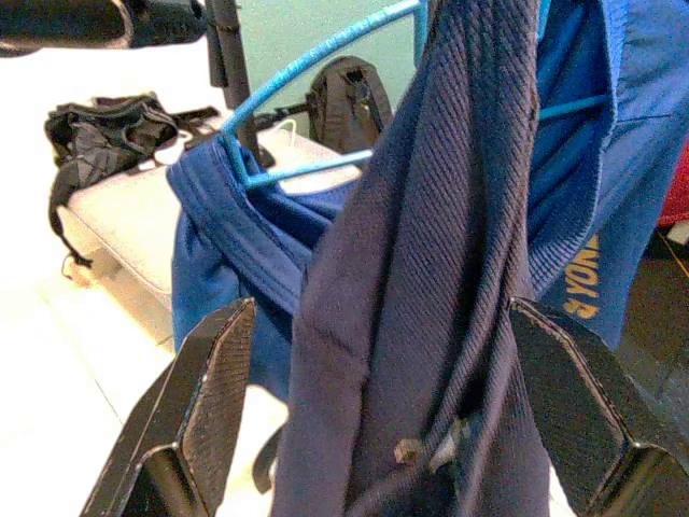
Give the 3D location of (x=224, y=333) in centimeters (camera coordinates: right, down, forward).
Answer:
(-2.5, 1.7, 9.2)

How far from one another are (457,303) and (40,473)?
101.5 centimetres

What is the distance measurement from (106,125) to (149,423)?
115.9cm

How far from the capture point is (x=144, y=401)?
7.6cm

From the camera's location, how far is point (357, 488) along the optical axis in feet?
0.528

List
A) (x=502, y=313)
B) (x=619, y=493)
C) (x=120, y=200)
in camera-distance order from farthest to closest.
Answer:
(x=120, y=200)
(x=502, y=313)
(x=619, y=493)

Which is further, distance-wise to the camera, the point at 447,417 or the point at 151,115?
the point at 151,115

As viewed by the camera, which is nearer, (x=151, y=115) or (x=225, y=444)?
(x=225, y=444)

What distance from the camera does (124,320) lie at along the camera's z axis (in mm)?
1014

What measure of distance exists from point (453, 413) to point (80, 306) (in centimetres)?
111.7

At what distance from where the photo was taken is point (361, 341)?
150 millimetres

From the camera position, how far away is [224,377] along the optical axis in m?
0.088

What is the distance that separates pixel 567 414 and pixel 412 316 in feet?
0.176

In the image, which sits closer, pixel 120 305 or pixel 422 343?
pixel 422 343

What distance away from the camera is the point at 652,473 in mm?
67

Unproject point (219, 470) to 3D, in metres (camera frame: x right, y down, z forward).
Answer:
(-0.024, 0.041, 0.083)

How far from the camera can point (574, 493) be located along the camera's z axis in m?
0.080

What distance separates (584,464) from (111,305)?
113.2 centimetres

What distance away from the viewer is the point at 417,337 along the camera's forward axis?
0.129 m

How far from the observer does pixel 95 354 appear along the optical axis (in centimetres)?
96.1

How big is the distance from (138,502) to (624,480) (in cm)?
7.5

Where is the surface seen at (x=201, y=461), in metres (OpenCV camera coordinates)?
(-0.024, 0.036, 0.075)

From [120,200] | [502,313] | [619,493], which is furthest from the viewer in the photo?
[120,200]
